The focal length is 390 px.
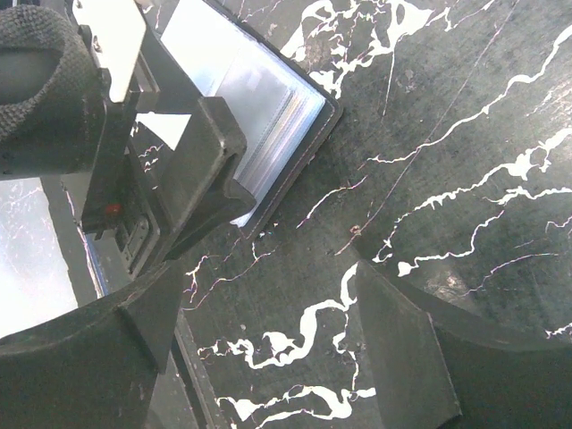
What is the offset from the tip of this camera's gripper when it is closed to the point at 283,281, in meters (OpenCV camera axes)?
(0.005, 0.022, 0.093)

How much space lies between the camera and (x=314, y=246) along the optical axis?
22.8 centimetres

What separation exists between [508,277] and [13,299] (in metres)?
0.58

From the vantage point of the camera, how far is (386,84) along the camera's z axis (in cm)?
19.9

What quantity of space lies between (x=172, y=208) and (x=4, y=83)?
2.63 inches

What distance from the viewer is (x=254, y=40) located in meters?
0.24

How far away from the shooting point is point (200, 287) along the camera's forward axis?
28.7 cm

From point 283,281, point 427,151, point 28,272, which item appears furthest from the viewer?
point 28,272

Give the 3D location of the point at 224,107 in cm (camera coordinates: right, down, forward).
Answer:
(-2.1, -3.6, 12.9)

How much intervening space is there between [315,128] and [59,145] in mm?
134

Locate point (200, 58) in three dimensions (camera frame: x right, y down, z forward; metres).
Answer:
(-0.058, -0.105, 0.261)

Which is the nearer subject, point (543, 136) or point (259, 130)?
point (543, 136)

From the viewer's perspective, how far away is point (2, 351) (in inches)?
2.30

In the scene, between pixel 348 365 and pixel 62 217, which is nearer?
pixel 348 365

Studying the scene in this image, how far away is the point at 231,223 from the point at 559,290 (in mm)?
183

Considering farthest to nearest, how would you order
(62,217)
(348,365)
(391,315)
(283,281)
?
(62,217) → (283,281) → (348,365) → (391,315)

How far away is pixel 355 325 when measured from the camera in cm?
21.5

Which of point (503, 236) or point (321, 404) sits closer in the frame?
point (503, 236)

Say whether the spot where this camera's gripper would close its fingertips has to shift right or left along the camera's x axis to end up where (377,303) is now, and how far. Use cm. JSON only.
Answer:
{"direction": "right", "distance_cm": 3.5}

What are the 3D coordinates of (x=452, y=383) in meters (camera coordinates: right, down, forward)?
(0.030, 0.031, 0.071)

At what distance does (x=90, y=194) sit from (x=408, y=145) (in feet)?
0.48

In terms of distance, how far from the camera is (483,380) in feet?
0.20

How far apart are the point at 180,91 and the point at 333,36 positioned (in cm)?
9.1

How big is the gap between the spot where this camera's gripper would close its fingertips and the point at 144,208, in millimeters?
57

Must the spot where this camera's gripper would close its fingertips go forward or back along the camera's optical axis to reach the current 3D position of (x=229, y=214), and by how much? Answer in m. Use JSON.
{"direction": "forward", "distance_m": 0.065}

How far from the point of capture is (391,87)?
0.649 feet

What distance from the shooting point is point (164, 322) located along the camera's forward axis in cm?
12.3
